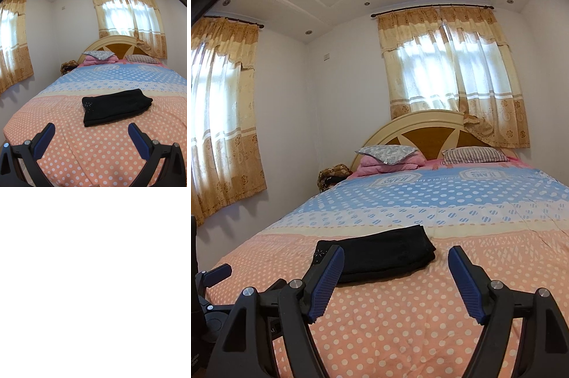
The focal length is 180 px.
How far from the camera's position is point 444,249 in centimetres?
39.4

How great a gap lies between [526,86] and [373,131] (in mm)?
1917

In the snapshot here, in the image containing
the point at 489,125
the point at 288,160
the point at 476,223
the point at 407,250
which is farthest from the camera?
the point at 288,160

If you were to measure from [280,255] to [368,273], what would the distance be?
325 mm

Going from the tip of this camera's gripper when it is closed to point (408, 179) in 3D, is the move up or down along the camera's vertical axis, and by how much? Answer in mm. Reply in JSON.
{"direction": "up", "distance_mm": 103}

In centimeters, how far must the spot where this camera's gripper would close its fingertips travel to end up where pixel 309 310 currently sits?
8.1

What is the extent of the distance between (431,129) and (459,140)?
31.2 centimetres

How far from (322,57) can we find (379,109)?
120.6 centimetres

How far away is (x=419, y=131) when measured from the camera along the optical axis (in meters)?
1.798

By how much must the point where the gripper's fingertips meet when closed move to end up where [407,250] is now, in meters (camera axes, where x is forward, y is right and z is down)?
(0.266, 0.050, 0.098)

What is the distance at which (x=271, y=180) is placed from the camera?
1.558 m

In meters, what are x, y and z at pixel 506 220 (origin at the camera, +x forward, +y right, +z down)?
(0.438, 0.380, 0.094)

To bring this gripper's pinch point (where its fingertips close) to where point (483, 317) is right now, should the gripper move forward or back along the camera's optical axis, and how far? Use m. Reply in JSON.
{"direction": "back", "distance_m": 0.076}

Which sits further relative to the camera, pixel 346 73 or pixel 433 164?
pixel 346 73

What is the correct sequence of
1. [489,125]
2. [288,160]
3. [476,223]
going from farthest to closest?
1. [288,160]
2. [489,125]
3. [476,223]

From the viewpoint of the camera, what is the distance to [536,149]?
1.383 m

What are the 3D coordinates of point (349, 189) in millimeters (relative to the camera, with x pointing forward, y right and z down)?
(1198, -207, 2)

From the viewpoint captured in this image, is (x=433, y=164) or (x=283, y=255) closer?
(x=283, y=255)

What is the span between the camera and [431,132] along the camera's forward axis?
5.761 feet

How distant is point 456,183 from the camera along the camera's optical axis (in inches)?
35.46

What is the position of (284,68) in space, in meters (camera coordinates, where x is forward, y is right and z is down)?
(1.606, -1.220, -1.500)

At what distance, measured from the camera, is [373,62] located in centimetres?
175.1

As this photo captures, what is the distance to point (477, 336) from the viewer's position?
0.536 feet

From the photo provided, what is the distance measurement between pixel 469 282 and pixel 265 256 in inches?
24.27

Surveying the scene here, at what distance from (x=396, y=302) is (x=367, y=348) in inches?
4.15

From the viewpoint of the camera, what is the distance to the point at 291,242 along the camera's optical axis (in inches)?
22.33

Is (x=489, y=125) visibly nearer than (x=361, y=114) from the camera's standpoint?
Yes
